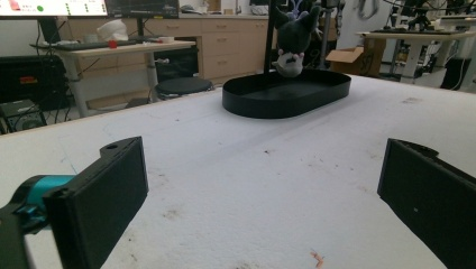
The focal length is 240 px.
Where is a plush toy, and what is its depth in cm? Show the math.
Position in the image: (294, 28)
Endpoints: (294, 77), (297, 18)
Size in pixels = √((297 − 294)² + (77 − 18)²) = 59 px
Real size ≈ 10.8 cm
Distance from the camera = focal length × real size ÷ size in pixels = 240 × 10.8 ÷ 59 = 43.9 cm
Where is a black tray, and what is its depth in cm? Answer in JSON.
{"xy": [269, 92], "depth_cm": 49.9}
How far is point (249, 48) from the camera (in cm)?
309.5
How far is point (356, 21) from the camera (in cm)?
294.1
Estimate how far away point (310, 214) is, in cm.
18.7
